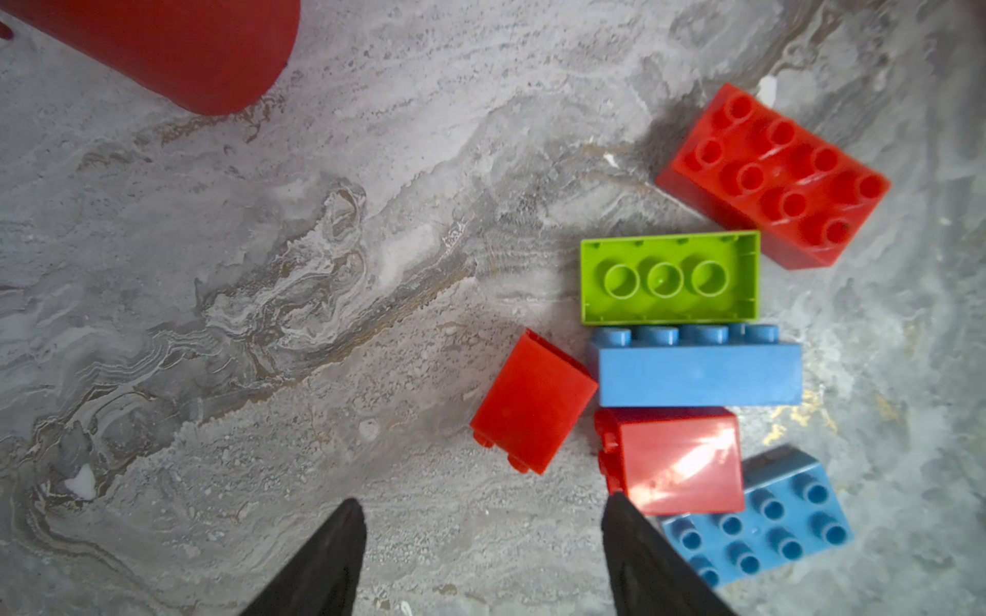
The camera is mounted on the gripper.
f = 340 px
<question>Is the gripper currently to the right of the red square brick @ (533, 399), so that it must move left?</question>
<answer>no</answer>
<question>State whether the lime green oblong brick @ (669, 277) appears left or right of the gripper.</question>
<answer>That's right.</answer>
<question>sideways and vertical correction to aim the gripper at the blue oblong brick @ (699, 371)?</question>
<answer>The move is 7.5 centimeters right and 2.0 centimeters up.</answer>
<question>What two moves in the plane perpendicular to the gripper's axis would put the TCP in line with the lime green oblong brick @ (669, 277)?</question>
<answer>The sideways and vertical offset from the gripper's axis to the lime green oblong brick @ (669, 277) is 7.4 centimeters right and 4.1 centimeters up.</answer>
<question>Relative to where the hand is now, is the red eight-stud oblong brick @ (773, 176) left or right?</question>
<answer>Right!</answer>
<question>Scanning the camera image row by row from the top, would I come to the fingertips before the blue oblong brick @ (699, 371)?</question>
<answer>No.</answer>
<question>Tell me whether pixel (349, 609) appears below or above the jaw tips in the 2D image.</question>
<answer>Pixel (349, 609) appears below the jaw tips in the 2D image.</answer>
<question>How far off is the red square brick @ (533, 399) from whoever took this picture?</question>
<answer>About 12.5 centimeters from the camera.</answer>
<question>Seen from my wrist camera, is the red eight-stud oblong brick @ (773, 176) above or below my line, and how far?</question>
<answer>7.5 centimeters up relative to the gripper axis.</answer>
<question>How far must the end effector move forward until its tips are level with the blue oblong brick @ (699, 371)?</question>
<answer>I'd say 3.4 centimeters.</answer>
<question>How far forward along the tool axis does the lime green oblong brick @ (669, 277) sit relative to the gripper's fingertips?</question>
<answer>Approx. 6.4 centimeters.</answer>
